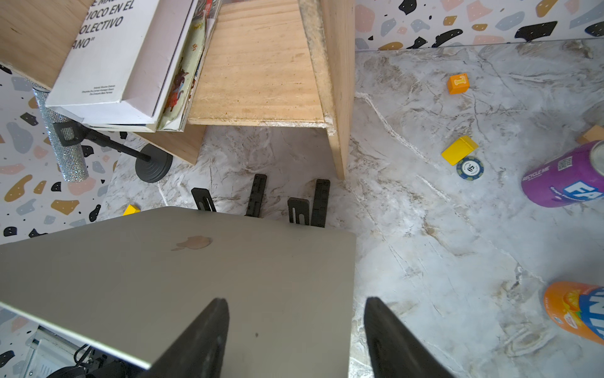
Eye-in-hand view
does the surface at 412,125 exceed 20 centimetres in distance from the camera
yes
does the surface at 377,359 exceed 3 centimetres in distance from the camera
yes
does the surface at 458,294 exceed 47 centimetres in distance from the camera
no
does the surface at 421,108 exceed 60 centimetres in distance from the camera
no
